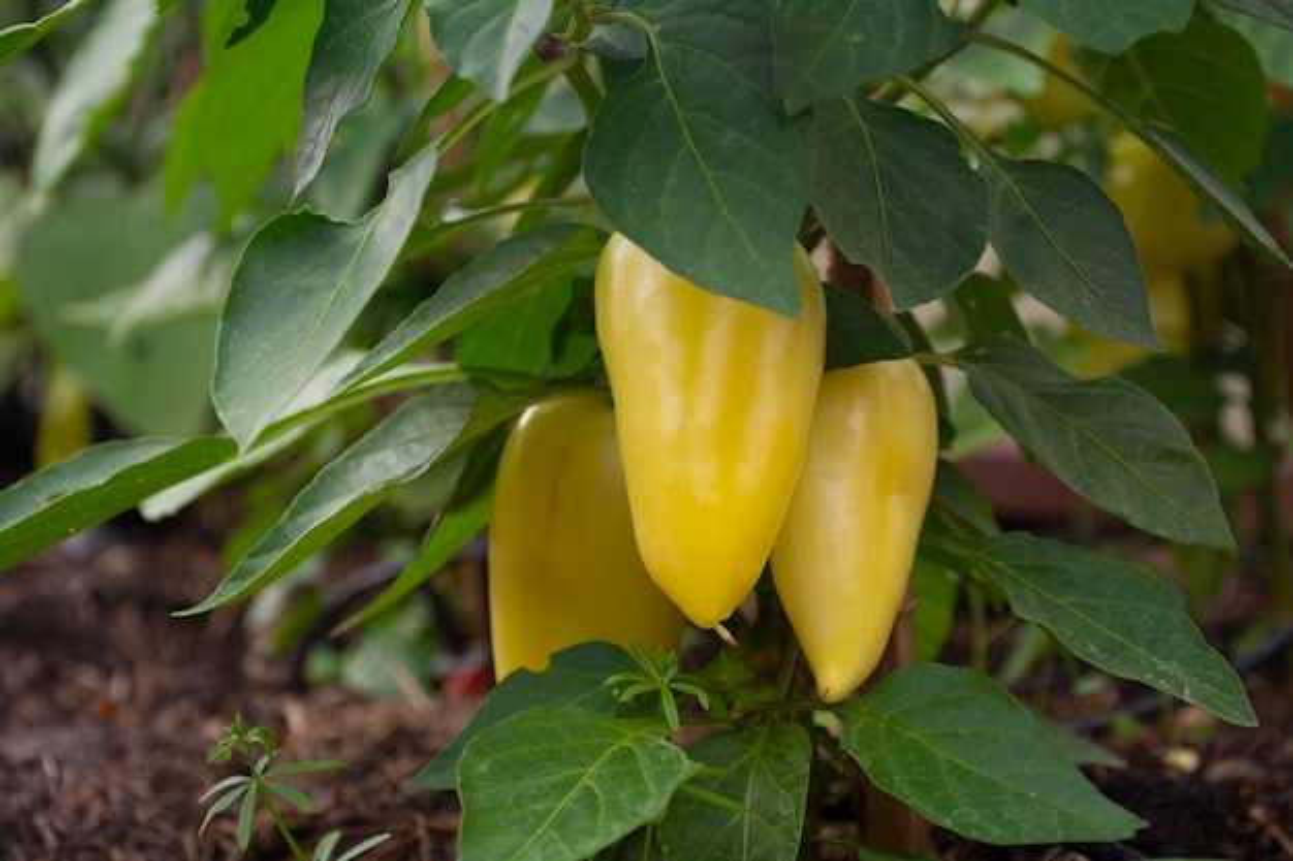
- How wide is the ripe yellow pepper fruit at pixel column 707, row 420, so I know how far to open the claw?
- approx. 5.7 centimeters
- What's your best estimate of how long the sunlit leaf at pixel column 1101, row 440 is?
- approx. 10.8 centimeters
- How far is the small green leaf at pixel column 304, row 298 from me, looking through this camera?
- approx. 72.5 centimeters
